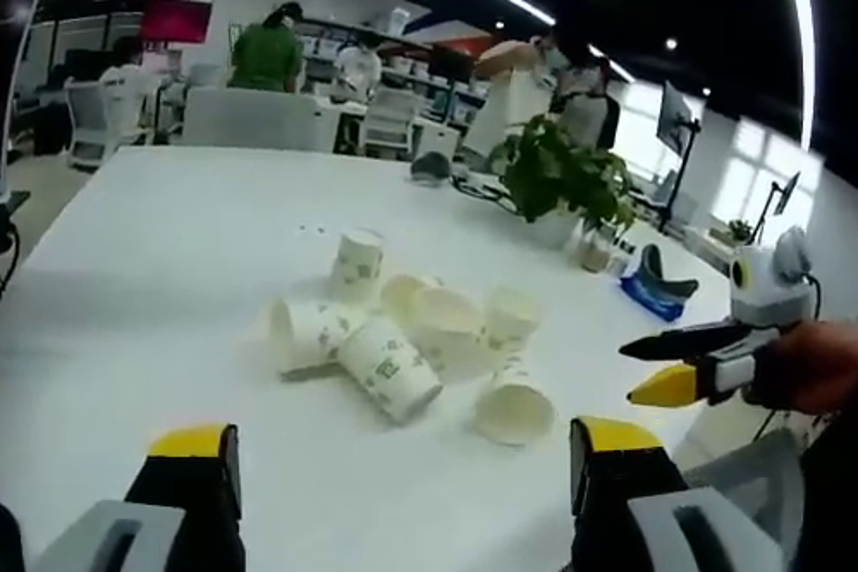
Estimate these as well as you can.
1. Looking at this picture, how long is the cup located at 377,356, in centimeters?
9.7 cm
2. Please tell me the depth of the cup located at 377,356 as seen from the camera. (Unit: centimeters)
32.1 cm
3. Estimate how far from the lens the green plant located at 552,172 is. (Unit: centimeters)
76.7 cm
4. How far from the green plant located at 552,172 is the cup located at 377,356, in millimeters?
644 mm
